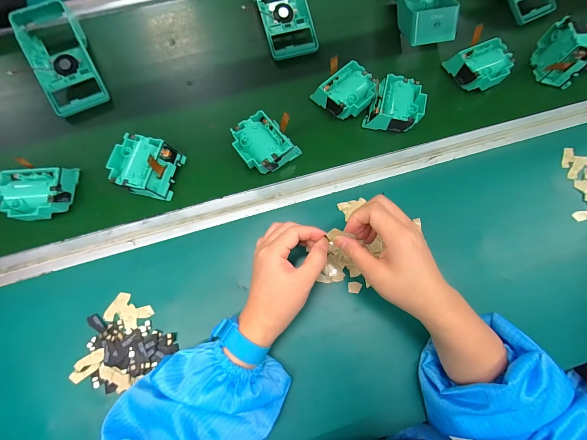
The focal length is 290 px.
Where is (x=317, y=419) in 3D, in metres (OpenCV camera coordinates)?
(0.030, 0.237, 0.339)

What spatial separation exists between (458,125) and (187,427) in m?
0.524

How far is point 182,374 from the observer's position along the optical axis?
289mm

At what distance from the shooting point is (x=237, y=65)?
0.495 m

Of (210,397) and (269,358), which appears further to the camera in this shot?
(269,358)

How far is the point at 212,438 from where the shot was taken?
27.6 cm

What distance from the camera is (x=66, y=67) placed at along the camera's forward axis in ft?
1.540

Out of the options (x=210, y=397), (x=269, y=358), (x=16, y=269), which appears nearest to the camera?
(x=210, y=397)

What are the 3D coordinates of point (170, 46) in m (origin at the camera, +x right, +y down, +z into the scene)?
(-0.209, -0.296, 0.503)

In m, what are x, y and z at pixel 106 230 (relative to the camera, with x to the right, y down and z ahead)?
(-0.254, 0.015, 0.405)

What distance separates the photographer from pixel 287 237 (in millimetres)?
310

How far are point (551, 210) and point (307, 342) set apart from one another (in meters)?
0.397

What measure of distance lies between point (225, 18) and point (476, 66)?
0.428 metres

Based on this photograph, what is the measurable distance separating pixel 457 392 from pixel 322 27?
1.889 ft

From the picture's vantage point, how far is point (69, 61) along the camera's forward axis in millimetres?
472

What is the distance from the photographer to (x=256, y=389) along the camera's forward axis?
286 millimetres

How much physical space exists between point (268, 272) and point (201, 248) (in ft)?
0.438

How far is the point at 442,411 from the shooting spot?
0.954 ft

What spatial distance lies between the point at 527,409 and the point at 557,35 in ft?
1.683

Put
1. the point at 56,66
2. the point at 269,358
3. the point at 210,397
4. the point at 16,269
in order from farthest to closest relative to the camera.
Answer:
the point at 56,66, the point at 16,269, the point at 269,358, the point at 210,397

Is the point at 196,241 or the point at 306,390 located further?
the point at 196,241

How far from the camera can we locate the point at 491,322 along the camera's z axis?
0.312 m

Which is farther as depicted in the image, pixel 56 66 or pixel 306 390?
pixel 56 66
